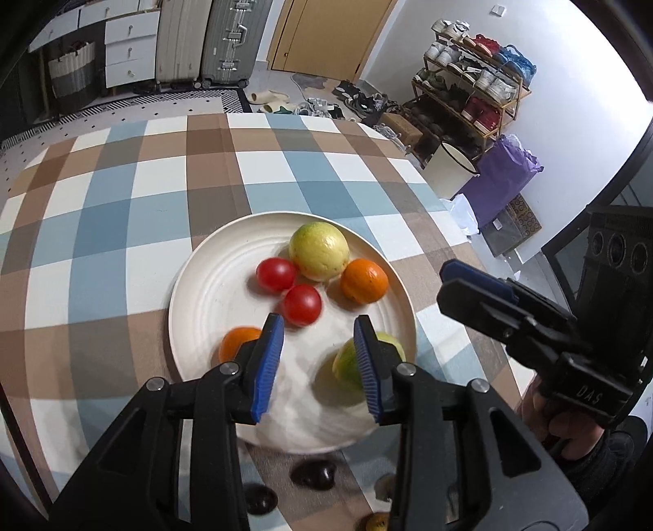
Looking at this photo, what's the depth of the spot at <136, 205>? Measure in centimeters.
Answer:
20.3 centimetres.
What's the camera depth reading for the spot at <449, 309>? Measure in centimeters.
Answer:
10.8 centimetres.
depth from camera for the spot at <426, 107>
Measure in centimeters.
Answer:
136.9 centimetres.
